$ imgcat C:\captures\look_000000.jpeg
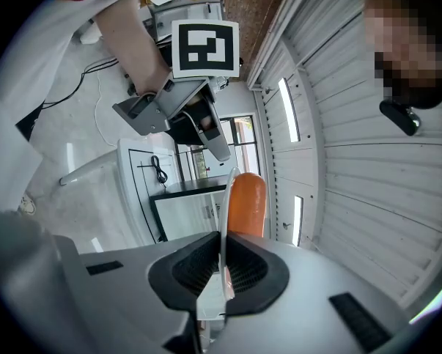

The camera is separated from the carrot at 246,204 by 12 cm.
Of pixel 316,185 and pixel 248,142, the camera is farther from pixel 248,142.
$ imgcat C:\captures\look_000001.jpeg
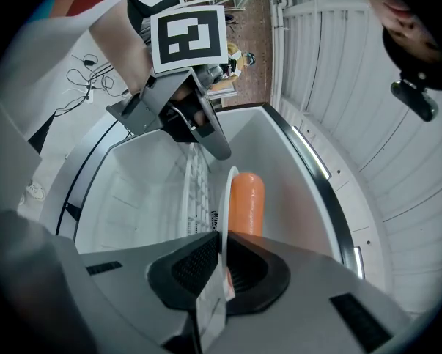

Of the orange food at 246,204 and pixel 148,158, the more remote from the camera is pixel 148,158.
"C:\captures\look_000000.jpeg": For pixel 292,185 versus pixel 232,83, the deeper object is pixel 232,83.
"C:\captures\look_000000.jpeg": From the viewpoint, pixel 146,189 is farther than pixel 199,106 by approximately 34 cm.
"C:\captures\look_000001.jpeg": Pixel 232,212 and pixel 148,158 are 29 cm apart.
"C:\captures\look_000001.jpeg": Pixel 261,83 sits 201 cm from the camera.
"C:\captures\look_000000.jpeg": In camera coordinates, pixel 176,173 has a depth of 88 cm.
